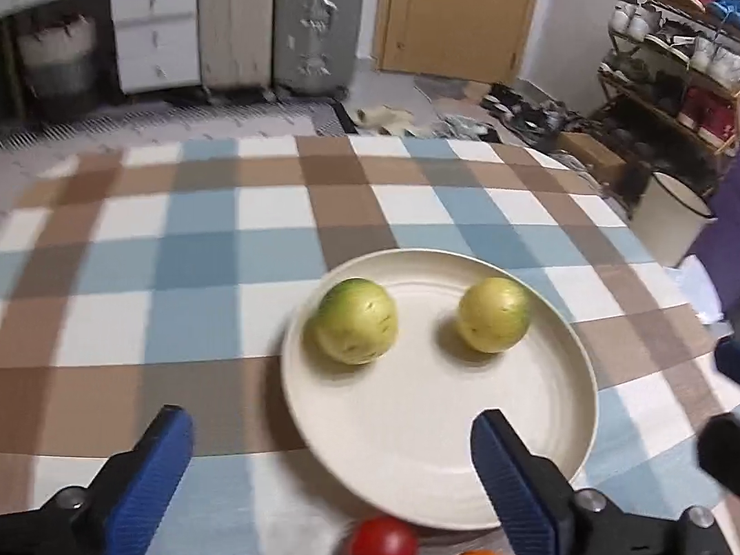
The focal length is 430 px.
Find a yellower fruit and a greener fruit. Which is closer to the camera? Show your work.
Yellower fruit: pixel (493, 316), depth ≈ 24.9 cm
Greener fruit: pixel (355, 321), depth ≈ 22.2 cm
Comparison: 22.2 < 24.9
Closer: greener fruit
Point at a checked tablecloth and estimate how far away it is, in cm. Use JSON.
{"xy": [178, 280], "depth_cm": 29.8}
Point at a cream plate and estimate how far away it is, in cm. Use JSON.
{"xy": [433, 459], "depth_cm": 21.8}
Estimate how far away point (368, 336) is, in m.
0.221
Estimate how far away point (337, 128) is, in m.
1.501
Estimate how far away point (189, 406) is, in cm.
23.0
